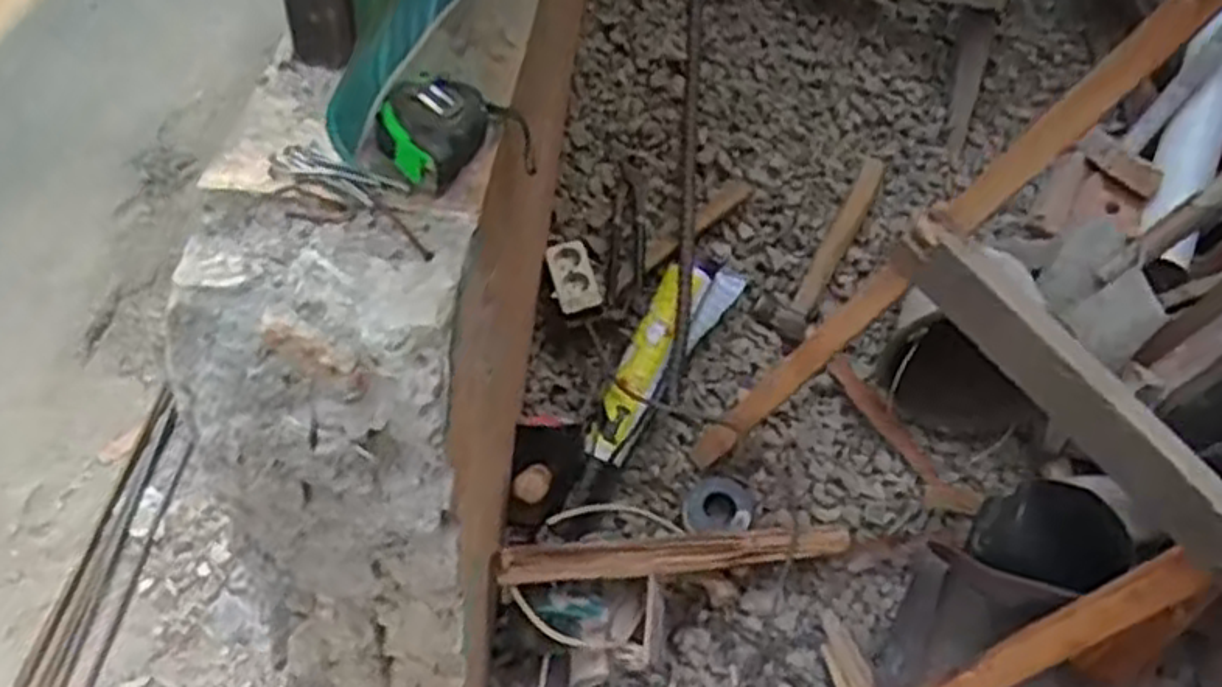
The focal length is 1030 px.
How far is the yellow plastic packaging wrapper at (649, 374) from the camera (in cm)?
134.3
